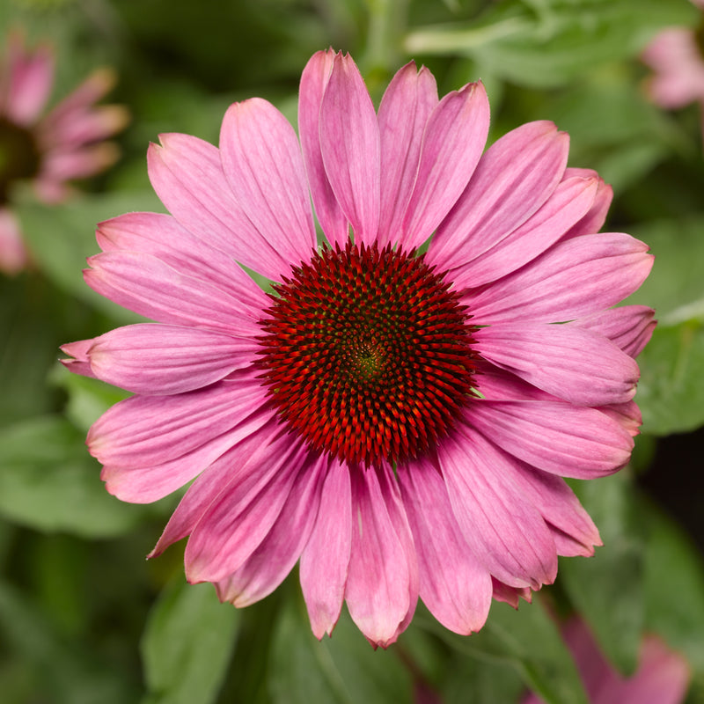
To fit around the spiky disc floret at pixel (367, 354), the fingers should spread 1.3 inches.
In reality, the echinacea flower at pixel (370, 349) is 3.5 inches wide.
